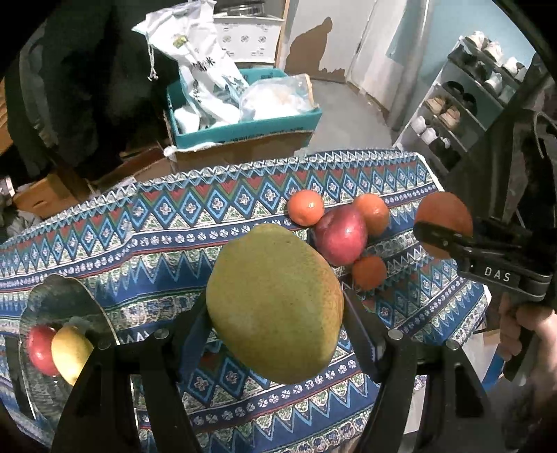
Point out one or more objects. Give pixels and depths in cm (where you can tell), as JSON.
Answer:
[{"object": "large green pear", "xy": [275, 303], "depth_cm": 8.0}, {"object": "small tangerine", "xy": [369, 274], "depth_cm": 25.1}, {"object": "red apple", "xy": [38, 345]}, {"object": "teal box", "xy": [244, 125], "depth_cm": 38.6}, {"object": "yellow pear", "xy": [71, 352]}, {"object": "shoe rack", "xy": [470, 98]}]

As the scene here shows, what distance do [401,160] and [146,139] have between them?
0.769m

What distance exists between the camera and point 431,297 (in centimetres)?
27.5

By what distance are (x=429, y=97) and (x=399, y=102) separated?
0.374 metres

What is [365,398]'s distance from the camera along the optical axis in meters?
0.181

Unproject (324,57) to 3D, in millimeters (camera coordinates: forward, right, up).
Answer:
(1180, 364, 1354)

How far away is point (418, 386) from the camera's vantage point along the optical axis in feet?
0.590

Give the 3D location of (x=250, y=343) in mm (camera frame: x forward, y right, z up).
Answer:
(78, -11, -44)

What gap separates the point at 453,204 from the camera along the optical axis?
141mm

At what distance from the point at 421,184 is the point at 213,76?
49.8cm

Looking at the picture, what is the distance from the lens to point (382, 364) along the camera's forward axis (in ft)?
0.200

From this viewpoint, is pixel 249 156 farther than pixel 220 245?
Yes

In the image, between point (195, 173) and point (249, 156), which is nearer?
point (195, 173)

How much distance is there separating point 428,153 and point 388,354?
1221 millimetres

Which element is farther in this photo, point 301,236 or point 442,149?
point 442,149

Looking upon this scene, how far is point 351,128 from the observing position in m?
1.078

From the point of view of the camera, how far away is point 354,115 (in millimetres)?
1169

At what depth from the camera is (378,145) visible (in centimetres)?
106.0
